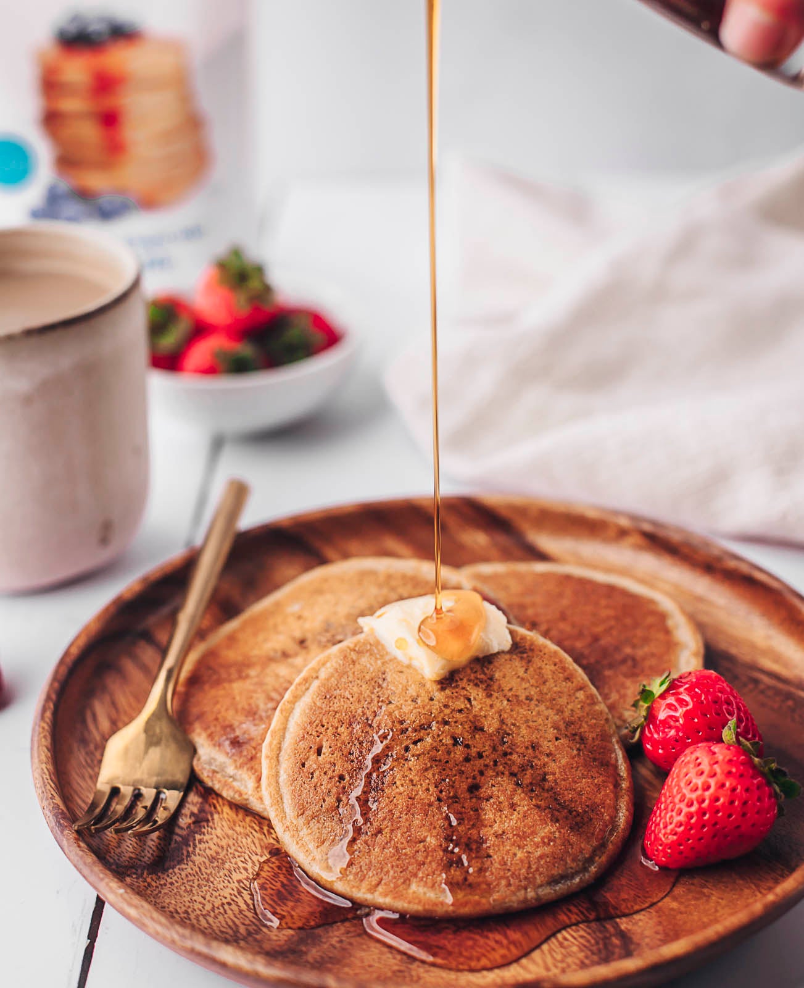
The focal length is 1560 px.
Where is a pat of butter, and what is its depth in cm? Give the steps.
Location: (415, 649)
Edges: (361, 627), (509, 641)
Apparent size = sqrt((509 - 361)**2 + (641 - 627)**2) = 149 px
Actual size ~ 4.7 cm
Distance from the camera = focal length * actual size / apparent size = 1560 * 4.7 / 149 = 49.2 cm
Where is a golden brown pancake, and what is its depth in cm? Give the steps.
Location: (447, 778)
Edges: (263, 770), (630, 790)
Apparent size = sqrt((630 - 263)**2 + (790 - 770)**2) = 368 px
Actual size ~ 11.0 cm
Distance from the camera = focal length * actual size / apparent size = 1560 * 11.0 / 368 = 46.6 cm
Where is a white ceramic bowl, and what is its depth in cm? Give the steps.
Location: (253, 393)
Edges: (156, 409), (343, 375)
Apparent size = sqrt((343 - 156)**2 + (409 - 375)**2) = 190 px
Actual size ~ 8.5 cm
Distance from the camera = focal length * actual size / apparent size = 1560 * 8.5 / 190 = 69.8 cm
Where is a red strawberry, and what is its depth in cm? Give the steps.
Location: (716, 803)
Edges: (649, 857), (771, 760)
Apparent size = sqrt((771 - 649)**2 + (857 - 760)**2) = 156 px
Actual size ~ 4.5 cm
Distance from the camera = focal length * actual size / apparent size = 1560 * 4.5 / 156 = 45.0 cm
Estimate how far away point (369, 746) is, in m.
0.473
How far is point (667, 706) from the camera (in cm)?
48.0
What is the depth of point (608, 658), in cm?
52.4
